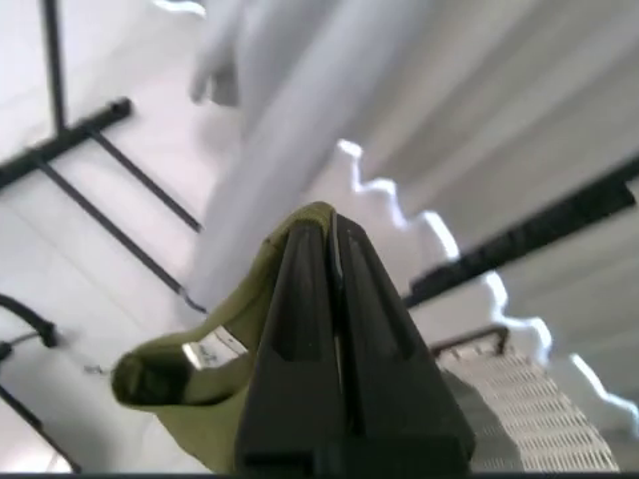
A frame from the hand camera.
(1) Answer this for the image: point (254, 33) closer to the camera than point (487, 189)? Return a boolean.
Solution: True
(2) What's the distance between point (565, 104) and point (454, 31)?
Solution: 279 millimeters
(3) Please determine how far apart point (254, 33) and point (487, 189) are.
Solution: Best guess: 882 millimeters.
